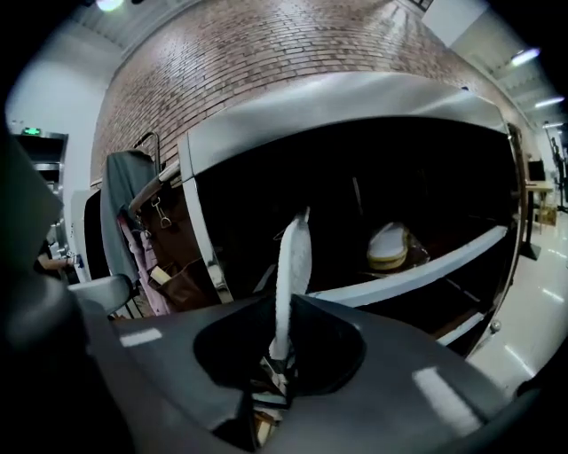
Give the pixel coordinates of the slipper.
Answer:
(292, 262)

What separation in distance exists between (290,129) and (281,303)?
169mm

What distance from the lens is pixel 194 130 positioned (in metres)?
0.147

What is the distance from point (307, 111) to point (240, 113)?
0.273ft

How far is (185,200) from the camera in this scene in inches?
8.40

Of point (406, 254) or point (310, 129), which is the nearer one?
point (310, 129)

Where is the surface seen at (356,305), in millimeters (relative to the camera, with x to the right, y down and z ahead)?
(111, 124, 179)

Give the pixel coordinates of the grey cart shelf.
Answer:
[417, 271]

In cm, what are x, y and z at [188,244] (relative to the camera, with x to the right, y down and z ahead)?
(-18.7, 3.4, 22.6)

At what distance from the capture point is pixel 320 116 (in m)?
0.120

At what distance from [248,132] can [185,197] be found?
0.409 feet

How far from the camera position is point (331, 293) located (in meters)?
0.198

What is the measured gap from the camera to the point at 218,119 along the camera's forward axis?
0.456ft

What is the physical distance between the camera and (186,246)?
0.228m

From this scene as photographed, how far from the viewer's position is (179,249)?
231mm

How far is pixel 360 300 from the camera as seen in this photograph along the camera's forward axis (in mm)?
177

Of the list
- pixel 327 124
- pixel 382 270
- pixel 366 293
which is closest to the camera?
pixel 327 124

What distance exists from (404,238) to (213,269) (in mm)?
368

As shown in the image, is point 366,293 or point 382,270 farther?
point 382,270
